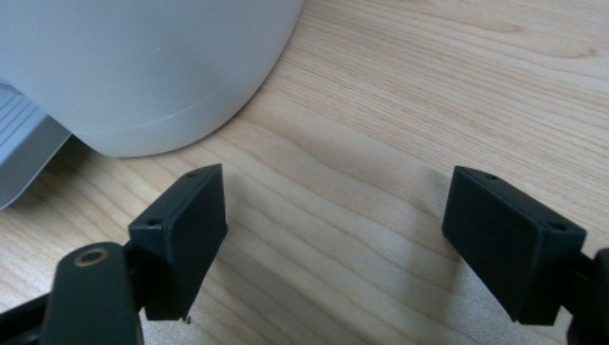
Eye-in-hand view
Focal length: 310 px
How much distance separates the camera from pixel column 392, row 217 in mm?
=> 108
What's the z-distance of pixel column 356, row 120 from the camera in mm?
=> 127
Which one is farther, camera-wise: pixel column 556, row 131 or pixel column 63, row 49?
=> pixel column 556, row 131
